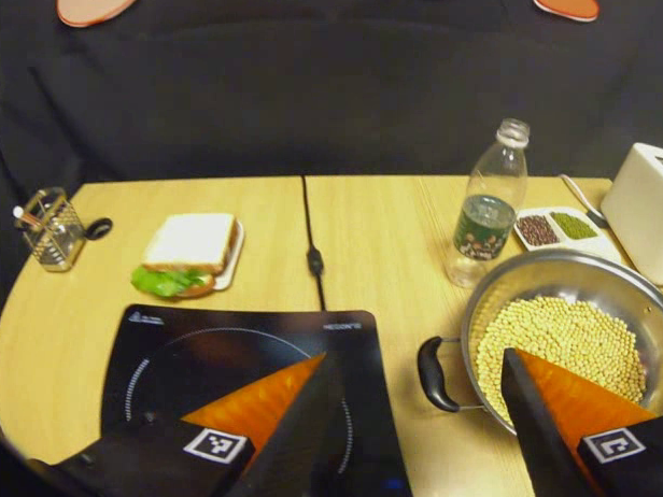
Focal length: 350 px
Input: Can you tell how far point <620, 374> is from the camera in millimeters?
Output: 235
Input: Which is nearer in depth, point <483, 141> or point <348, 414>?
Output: point <348, 414>
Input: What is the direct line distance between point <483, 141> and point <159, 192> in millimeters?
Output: 596
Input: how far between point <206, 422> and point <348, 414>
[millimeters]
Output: 183
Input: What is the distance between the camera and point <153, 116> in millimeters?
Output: 542
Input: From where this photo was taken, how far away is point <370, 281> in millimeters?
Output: 396
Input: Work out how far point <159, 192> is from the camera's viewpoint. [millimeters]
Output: 566
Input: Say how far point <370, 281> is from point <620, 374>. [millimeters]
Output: 306
